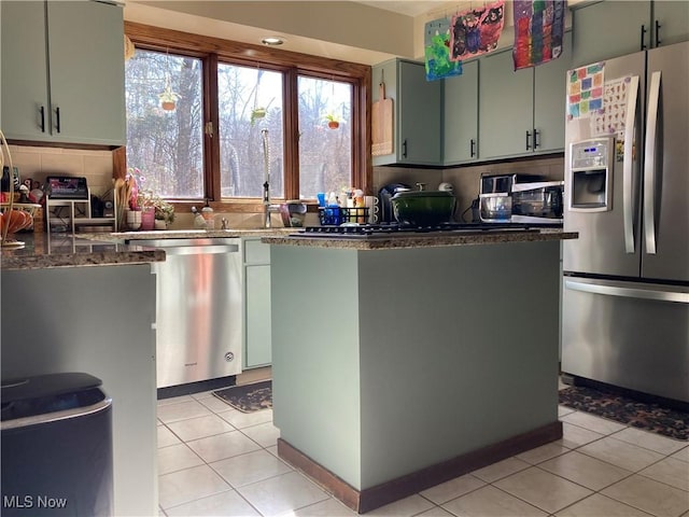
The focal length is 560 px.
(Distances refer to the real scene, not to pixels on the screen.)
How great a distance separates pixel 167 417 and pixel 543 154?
9.94 ft

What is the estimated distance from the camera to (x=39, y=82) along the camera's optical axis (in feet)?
10.1

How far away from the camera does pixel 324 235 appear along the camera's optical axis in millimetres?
2109

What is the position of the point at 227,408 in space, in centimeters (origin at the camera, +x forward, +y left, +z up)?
(306, 63, -81)

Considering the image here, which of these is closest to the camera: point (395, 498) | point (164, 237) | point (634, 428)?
point (395, 498)

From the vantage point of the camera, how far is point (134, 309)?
151 cm

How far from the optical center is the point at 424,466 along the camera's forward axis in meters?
2.15

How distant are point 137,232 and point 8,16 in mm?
1291

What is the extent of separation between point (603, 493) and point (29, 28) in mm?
3501

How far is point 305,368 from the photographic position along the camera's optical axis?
7.37 feet

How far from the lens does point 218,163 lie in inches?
157

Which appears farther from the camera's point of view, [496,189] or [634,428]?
[496,189]

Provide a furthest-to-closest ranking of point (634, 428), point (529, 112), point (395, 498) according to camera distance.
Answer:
1. point (529, 112)
2. point (634, 428)
3. point (395, 498)

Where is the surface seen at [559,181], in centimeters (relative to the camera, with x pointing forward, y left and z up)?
(390, -148, 53)

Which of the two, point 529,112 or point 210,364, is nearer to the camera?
point 210,364

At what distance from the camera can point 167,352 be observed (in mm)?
3223

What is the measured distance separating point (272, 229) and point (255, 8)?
4.76 ft

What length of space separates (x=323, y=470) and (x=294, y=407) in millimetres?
291

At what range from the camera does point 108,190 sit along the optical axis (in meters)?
3.55

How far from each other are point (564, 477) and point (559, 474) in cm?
3

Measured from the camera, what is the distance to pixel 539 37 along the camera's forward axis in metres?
3.33

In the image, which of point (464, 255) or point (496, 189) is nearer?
point (464, 255)

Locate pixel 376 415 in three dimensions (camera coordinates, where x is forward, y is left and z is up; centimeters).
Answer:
(200, -11, -55)
